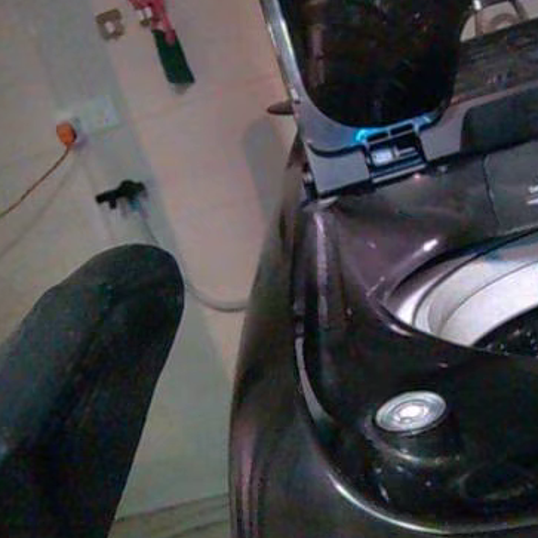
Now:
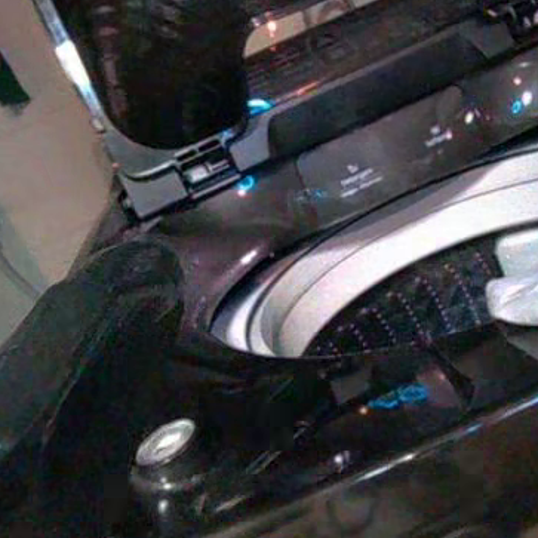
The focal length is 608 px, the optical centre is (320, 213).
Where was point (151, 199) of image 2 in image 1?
[334, 176]
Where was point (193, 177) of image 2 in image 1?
[378, 160]
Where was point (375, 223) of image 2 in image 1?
out of view
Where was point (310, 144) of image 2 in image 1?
[504, 143]
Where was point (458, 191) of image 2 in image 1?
out of view
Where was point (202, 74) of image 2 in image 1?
[407, 54]
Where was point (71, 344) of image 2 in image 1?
on the gripper
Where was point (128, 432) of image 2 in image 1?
on the gripper
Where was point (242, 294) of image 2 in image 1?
[409, 288]
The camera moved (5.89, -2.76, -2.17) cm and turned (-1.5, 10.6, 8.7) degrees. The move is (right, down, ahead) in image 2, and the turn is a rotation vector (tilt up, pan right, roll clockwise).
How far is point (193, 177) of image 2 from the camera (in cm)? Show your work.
Match in image 1: (378, 160)
Lens distortion: small
Without the rotation = (378, 160) rotated by (1.5, -10.6, -8.7) degrees = (256, 144)
Parallax in x = 256 - 193 = 63 px
Pixels from centre = 256 - 320 = -64 px
Depth = (focal length · move right - pixels from centre · move ahead) / parallax = (608 · 5.89 - (-64) · (-2.17)) / 63 = (3581.12 - 138.88) / 63 = 3442.24 / 63 = 54.6 cm
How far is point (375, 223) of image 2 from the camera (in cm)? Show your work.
Match in image 1: out of view, so can't triangulate
Estimated depth ≈ 68.1 cm
